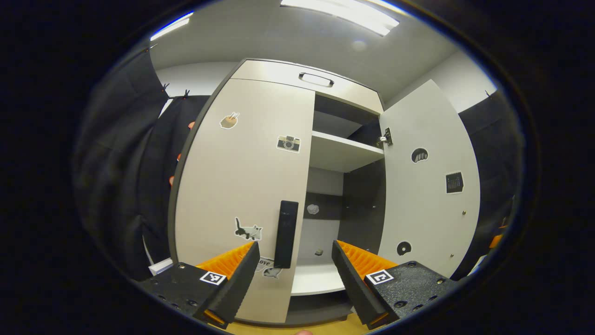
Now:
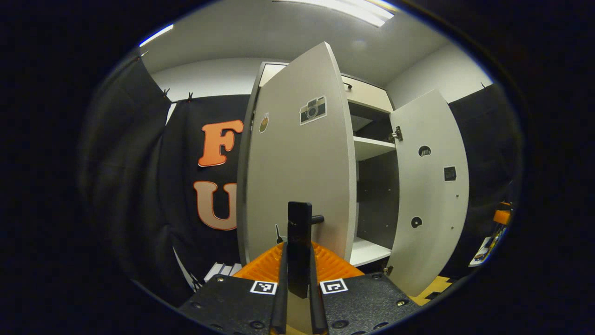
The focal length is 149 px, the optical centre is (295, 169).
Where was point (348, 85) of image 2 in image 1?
[331, 81]
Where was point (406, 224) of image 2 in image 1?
[390, 250]
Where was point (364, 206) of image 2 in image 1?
[344, 226]
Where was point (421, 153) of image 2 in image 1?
[415, 158]
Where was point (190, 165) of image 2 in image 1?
[170, 159]
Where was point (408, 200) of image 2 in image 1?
[395, 219]
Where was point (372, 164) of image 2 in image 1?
[356, 175]
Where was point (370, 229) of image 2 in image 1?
hidden
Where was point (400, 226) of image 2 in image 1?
[383, 252]
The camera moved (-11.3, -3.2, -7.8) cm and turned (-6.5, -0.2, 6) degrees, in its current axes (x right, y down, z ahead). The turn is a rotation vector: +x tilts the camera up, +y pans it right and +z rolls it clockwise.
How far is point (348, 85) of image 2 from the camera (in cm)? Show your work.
Same point in image 1: (331, 81)
Lens distortion: too large to triangulate
Estimated depth ≈ 44.4 cm
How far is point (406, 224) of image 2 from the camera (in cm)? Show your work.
Same point in image 1: (390, 250)
Lens distortion: too large to triangulate
Estimated depth ≈ 36.3 cm
